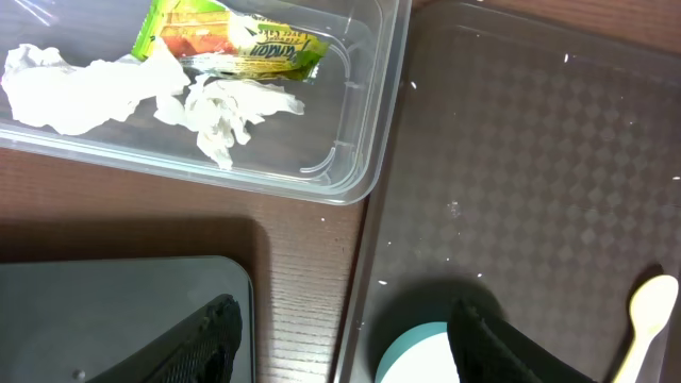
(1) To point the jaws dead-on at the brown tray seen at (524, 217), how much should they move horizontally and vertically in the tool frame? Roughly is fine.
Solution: right by 0.15 m; down by 0.07 m
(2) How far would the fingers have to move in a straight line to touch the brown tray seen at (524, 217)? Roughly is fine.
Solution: around 0.24 m
